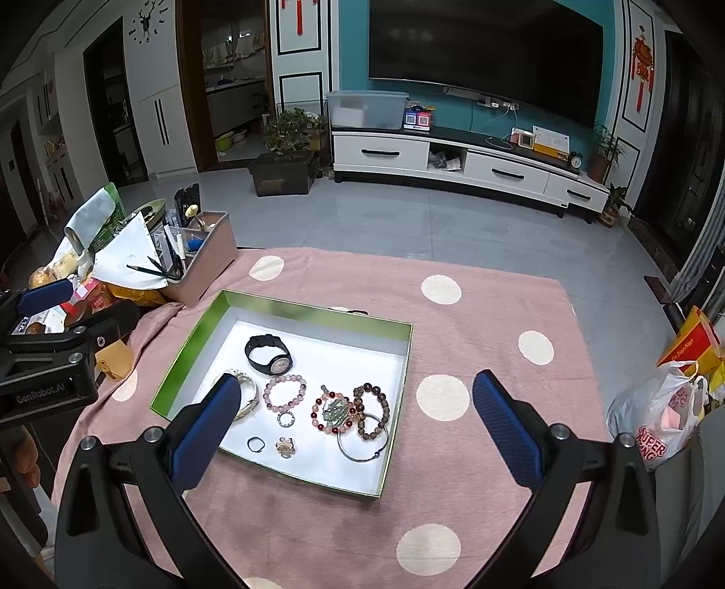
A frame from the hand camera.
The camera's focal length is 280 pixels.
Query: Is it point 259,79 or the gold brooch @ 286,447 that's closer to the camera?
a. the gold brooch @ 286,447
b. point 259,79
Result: a
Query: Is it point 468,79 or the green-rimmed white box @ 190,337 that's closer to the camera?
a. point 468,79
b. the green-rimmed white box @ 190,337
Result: b
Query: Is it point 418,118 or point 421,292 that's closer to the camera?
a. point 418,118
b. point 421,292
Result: b
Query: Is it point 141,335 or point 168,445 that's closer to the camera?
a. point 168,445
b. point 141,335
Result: a
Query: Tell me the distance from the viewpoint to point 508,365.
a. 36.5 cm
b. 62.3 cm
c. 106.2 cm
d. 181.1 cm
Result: a
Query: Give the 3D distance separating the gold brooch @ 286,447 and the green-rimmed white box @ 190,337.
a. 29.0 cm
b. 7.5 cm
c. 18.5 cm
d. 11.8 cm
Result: c
